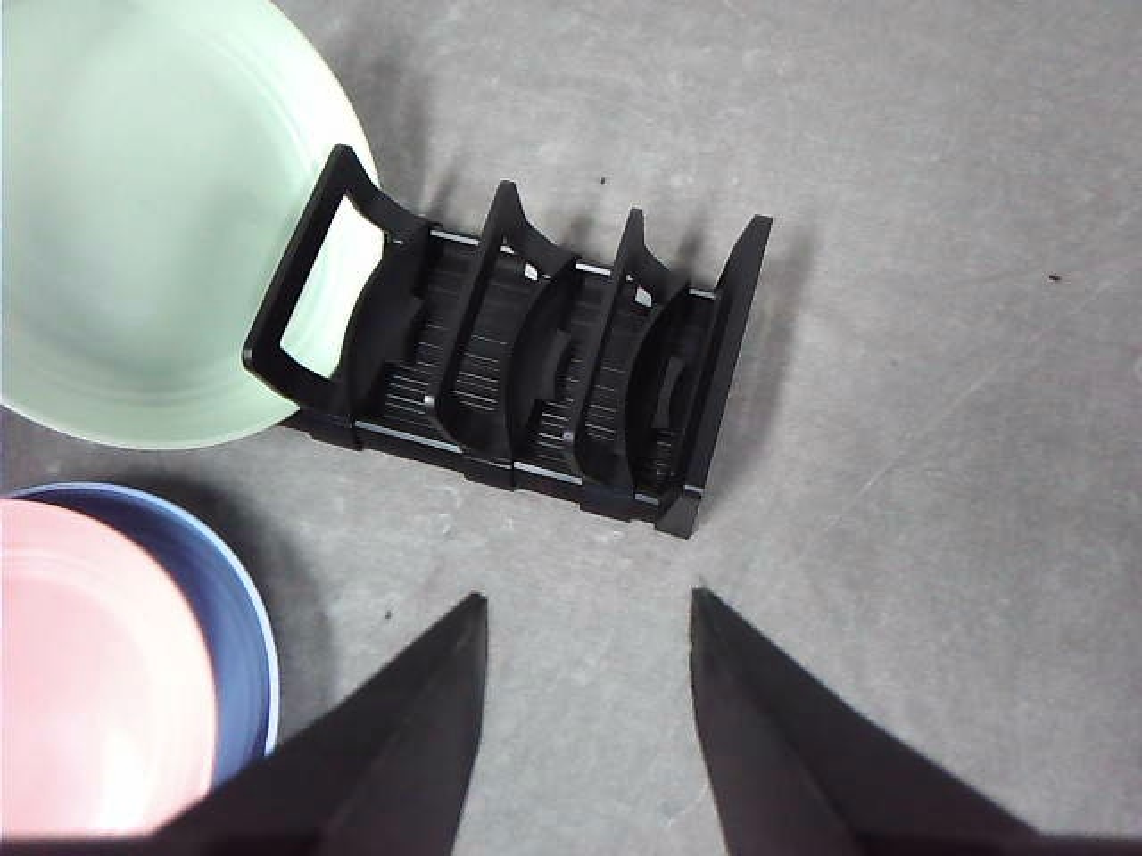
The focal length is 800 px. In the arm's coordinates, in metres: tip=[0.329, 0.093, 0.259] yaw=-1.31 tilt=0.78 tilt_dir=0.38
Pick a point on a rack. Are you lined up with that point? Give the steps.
Rack: pixel (520, 357)
Where the gripper would land if it went straight down: (645, 714)
Offset right in the image ≈ -0.052 m
Offset up in the image ≈ 0.147 m
Image right, in the arm's axes = (cos(yaw), sin(yaw)) = (cos(-1.31), sin(-1.31)) = (0.258, -0.966)
Image up, in the arm's axes = (-sin(yaw), cos(yaw)) = (0.966, 0.258)
Move = offset right * image right + offset up * image up = -0.052 * (0.258, -0.966) + 0.147 * (0.966, 0.258) = (0.129, 0.088) m
Target = tip + move = (0.329, 0.093) + (0.129, 0.088) = (0.458, 0.181) m
Distance to move = sqrt(0.129^2 + 0.088^2) = 0.156 m
Lined up (within 0.02 m)? 0.156 >= 0.02, so no
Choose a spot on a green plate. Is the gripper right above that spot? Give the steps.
Green plate: pixel (145, 214)
Where the gripper would land if it went straight down: (645, 714)
Offset right in the image ≈ -0.201 m
Offset up in the image ≈ 0.189 m
Image right, in the arm's axes = (cos(yaw), sin(yaw)) = (cos(-1.31), sin(-1.31)) = (0.258, -0.966)
Image up, in the arm's axes = (-sin(yaw), cos(yaw)) = (0.966, 0.258)
Move = offset right * image right + offset up * image up = -0.201 * (0.258, -0.966) + 0.189 * (0.966, 0.258) = (0.131, 0.243) m
Target = tip + move = (0.329, 0.093) + (0.131, 0.243) = (0.460, 0.336) m
Distance to move = sqrt(0.131^2 + 0.243^2) = 0.276 m
Lined up (within 0.02 m)? 0.276 >= 0.02, so no
